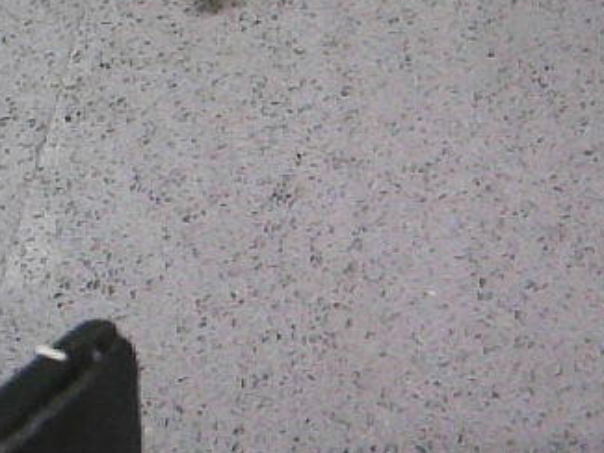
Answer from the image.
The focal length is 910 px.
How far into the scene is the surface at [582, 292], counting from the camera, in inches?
Close to 10.9 inches.
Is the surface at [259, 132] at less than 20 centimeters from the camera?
No.
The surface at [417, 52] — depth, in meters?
Roughly 0.324 meters from the viewpoint.
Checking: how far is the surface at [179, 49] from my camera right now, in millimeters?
It's roughly 337 millimeters from the lens.
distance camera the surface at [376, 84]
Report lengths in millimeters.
320 millimeters from the camera.
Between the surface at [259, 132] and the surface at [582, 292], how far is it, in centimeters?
~12.0 centimeters
